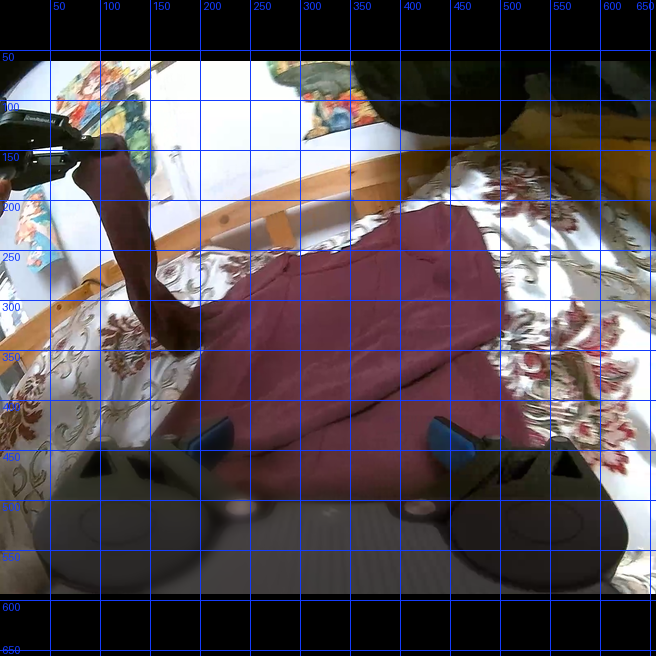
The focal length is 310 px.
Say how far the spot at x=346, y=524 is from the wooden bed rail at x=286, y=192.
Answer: My estimate is 24.5 inches.
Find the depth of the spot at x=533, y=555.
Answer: Its depth is about 1.4 inches.
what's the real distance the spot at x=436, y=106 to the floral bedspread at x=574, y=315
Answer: Approximately 11.9 inches.
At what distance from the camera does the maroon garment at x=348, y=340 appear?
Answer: It's about 13.1 inches away.
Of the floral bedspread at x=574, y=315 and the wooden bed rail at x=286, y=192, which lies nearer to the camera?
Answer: Should be the floral bedspread.
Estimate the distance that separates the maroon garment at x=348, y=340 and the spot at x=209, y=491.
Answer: I get 11.0 inches.
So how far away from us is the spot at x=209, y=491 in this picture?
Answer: Somewhere near 2.4 inches.
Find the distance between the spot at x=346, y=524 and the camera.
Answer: I'd say 2.0 inches.
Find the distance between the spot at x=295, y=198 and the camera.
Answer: Its depth is about 22.2 inches.
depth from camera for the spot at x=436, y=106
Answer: Looks like 11.1 inches.
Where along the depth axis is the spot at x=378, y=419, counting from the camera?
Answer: It's 8.4 inches away.
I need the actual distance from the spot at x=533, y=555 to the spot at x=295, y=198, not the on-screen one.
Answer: roughly 25.0 inches
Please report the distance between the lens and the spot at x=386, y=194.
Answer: The spot at x=386, y=194 sits about 21.7 inches away.
